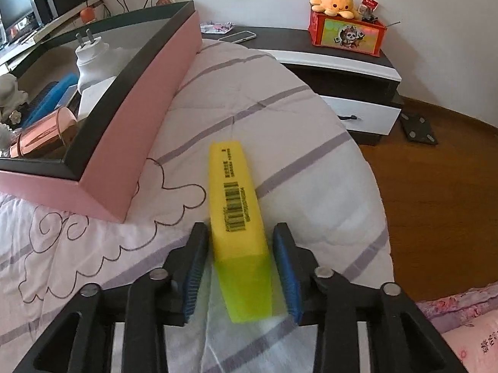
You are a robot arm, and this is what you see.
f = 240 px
Which word wrongly describes where the orange plush at [333, 2] is relative to the yellow highlighter at [242, 260], right or left? Answer: Left
If a point cloud filter discards everything beyond a cutoff distance, which of the yellow highlighter at [242, 260] or the orange plush at [333, 2] could survive while the other is cut? Answer: The yellow highlighter
Sweeping across the picture rightward, which of the orange plush at [333, 2] or the yellow highlighter at [242, 260] gets touched first? Answer: The yellow highlighter
With only the camera's flash as light, would the orange plush at [333, 2] receive more flash light than the yellow highlighter at [242, 260]? Answer: No
